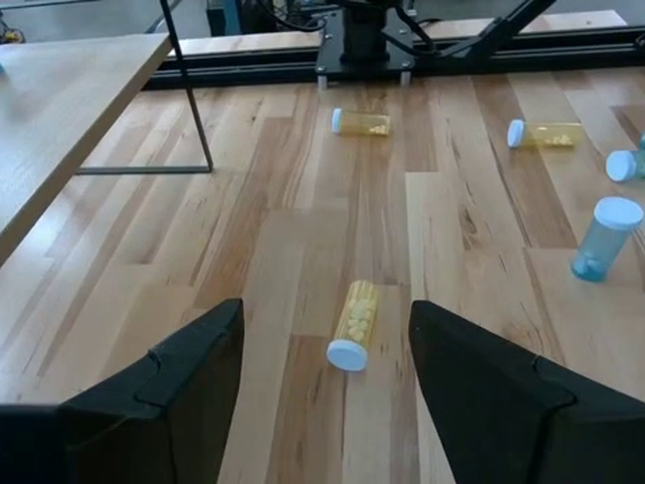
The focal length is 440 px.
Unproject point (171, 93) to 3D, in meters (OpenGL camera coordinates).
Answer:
(-0.215, 0.211, -0.605)

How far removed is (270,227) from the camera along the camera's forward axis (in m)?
0.40

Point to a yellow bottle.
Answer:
(354, 323)

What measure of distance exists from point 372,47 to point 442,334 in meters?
0.54

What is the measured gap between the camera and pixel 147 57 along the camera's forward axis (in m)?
0.33

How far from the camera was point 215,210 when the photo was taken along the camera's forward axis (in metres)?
0.42

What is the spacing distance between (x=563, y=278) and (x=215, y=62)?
53.4cm

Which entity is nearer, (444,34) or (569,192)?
(569,192)

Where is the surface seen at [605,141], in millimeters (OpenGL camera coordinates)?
(279, 99, -446)

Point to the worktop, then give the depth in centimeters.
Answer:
[307, 229], 39.0 centimeters

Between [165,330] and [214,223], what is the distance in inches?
4.63

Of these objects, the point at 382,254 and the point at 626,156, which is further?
the point at 626,156

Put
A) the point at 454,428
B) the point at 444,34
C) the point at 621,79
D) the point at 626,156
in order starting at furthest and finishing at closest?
1. the point at 444,34
2. the point at 621,79
3. the point at 626,156
4. the point at 454,428

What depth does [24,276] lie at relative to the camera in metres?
0.37

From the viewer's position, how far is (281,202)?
41.9 cm

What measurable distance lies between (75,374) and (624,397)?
33.2cm

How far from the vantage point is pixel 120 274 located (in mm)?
368

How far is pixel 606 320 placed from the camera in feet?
1.00

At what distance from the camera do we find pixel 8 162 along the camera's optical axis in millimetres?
239
